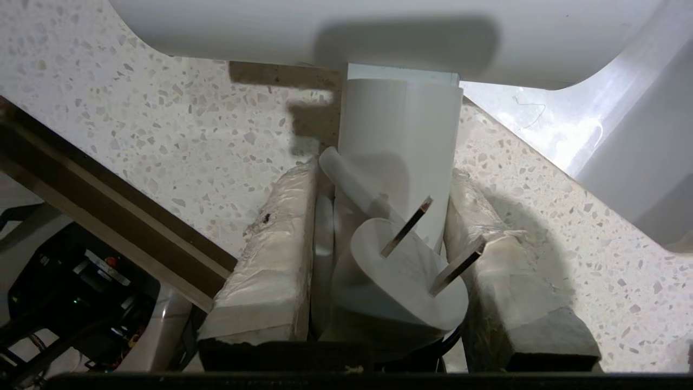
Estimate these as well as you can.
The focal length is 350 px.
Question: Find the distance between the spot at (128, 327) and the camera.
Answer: The z-distance from the camera to the spot at (128, 327) is 37 in.

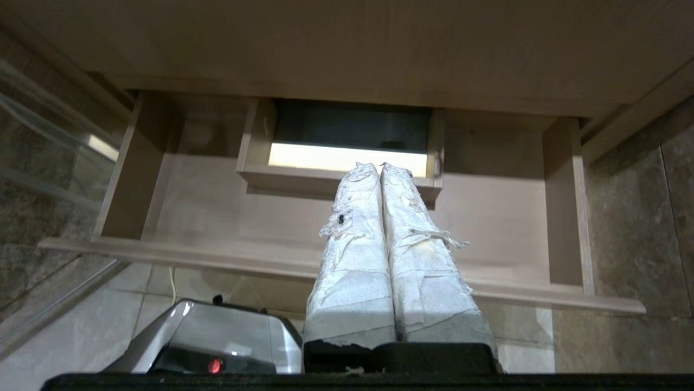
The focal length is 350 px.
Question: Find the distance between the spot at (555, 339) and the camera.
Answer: The z-distance from the camera to the spot at (555, 339) is 34 in.

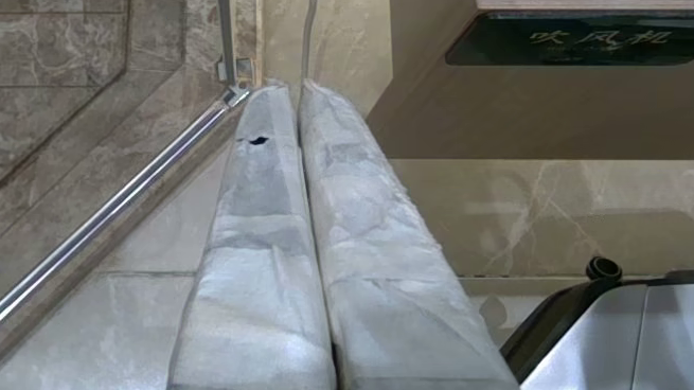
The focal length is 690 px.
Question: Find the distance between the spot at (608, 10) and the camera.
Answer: The z-distance from the camera to the spot at (608, 10) is 10 in.

